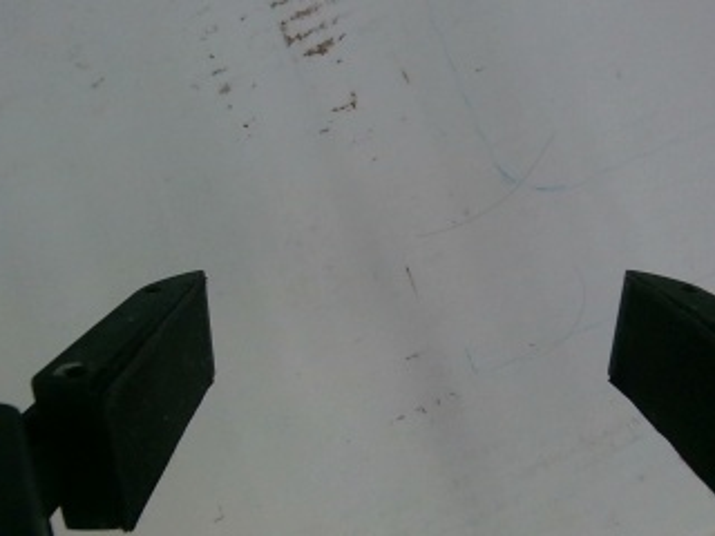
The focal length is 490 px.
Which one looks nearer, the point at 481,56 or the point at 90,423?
the point at 90,423

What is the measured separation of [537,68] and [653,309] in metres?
0.21

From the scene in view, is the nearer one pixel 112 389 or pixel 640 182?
pixel 112 389

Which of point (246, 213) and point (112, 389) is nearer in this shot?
point (112, 389)

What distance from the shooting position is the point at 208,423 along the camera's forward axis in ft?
0.82

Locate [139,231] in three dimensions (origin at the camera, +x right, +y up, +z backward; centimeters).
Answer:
(-11.4, 1.9, -25.5)

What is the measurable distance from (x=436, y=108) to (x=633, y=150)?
0.349ft

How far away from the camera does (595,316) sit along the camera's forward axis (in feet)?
0.82

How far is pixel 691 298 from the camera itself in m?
0.08

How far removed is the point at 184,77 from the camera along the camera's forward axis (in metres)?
0.26

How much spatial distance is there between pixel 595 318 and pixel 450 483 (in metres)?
0.11

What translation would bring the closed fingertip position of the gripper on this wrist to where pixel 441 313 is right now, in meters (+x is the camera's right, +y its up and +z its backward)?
(0.033, -0.017, -0.139)

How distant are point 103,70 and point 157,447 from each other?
0.816 feet

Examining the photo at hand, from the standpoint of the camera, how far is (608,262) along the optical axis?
25.1cm

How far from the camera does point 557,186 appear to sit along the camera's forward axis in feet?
0.83

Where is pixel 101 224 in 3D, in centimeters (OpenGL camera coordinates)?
(-13.4, 2.3, -25.6)

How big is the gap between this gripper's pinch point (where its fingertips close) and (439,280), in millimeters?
143

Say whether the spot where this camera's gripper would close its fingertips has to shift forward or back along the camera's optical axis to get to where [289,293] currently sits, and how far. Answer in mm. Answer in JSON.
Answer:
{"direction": "forward", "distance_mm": 140}

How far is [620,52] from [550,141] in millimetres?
62

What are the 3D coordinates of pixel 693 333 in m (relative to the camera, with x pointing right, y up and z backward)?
(0.052, -0.010, -0.073)

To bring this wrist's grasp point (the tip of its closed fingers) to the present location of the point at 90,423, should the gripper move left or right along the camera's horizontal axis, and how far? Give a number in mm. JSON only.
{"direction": "left", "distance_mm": 45}

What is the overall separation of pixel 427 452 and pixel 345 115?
0.18 m

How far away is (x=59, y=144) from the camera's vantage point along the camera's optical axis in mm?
258

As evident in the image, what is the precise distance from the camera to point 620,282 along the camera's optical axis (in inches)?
9.86

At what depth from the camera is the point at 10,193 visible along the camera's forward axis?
0.26 metres
